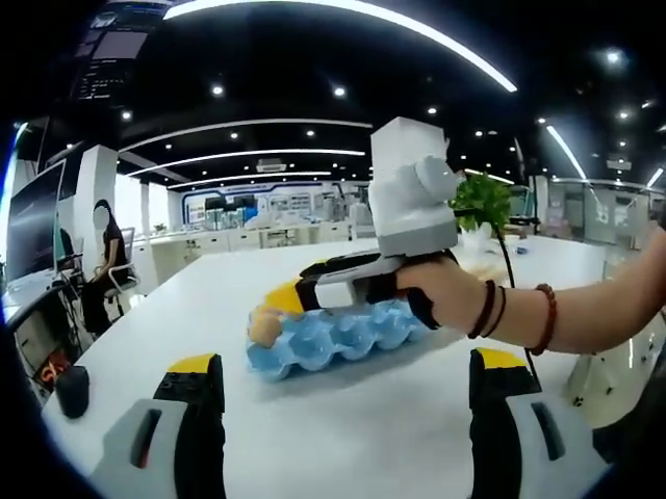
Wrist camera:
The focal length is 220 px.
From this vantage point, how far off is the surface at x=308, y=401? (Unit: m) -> 0.178 m
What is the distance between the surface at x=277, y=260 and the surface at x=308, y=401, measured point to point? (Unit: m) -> 0.698 m
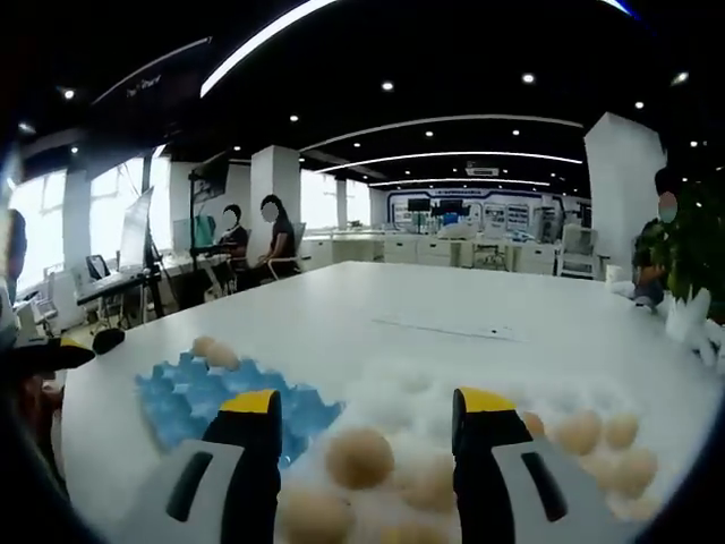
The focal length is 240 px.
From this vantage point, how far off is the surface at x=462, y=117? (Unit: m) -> 2.982 m
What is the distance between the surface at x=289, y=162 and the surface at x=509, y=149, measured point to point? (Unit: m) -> 4.686 m
